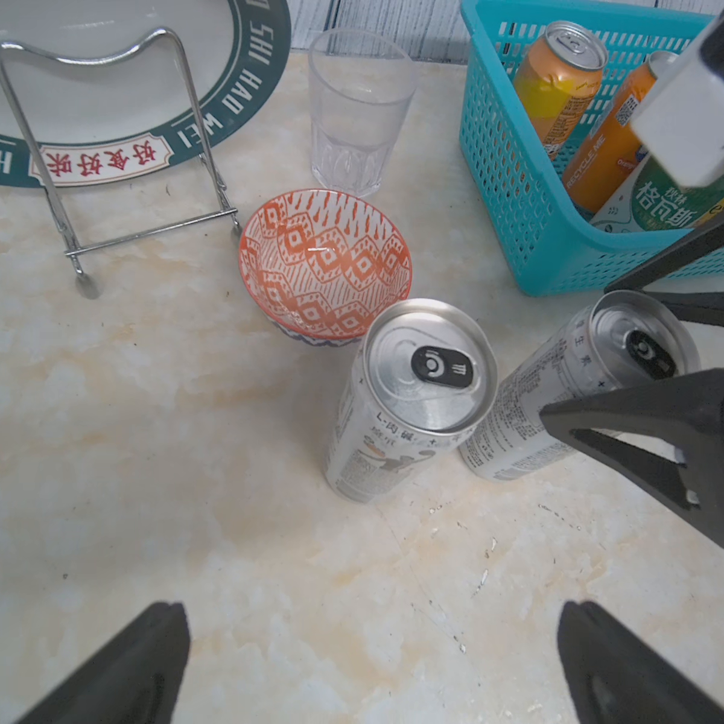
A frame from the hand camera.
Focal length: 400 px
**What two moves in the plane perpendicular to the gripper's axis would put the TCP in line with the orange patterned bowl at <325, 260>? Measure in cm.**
2.8 cm to the left, 2.5 cm up

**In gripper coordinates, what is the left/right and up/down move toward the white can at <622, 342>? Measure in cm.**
11.3 cm to the right, 2.3 cm up

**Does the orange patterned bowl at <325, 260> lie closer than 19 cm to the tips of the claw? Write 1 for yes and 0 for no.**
0

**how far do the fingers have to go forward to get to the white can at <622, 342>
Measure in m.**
0.102 m

